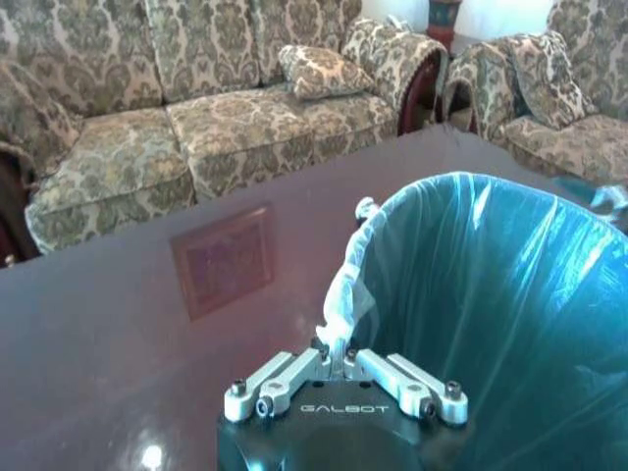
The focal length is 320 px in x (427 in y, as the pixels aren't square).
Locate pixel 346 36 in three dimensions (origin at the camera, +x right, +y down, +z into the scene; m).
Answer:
(0.187, -0.964, 2.033)

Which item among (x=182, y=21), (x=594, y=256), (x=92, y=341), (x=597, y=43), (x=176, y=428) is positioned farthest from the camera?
(x=597, y=43)

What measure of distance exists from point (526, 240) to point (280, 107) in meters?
1.458

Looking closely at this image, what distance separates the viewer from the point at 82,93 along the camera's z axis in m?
1.451

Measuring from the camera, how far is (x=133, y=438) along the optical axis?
497 millimetres

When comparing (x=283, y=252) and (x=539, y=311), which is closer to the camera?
(x=539, y=311)

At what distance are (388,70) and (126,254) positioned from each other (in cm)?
147.5

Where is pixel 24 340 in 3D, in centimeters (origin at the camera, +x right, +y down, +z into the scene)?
(-57.7, 15.1, 62.4)

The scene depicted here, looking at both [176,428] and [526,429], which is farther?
[176,428]

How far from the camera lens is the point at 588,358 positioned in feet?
0.806

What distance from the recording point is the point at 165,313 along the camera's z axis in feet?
2.212

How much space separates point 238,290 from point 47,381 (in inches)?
14.00

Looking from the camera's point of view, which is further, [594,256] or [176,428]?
[176,428]

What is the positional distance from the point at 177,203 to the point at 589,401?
49.87 inches

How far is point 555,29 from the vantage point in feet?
6.173

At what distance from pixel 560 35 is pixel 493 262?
2.070 meters

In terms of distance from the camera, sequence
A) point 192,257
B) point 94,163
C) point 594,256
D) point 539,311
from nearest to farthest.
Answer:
point 594,256 → point 539,311 → point 192,257 → point 94,163

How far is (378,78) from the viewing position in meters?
1.794

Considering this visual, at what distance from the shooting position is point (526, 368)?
0.280 metres

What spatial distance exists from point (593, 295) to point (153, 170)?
129.6 cm

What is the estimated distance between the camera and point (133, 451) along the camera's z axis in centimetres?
48.3

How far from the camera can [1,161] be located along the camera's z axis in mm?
1029

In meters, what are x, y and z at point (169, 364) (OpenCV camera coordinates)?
(-0.275, 0.176, 0.590)
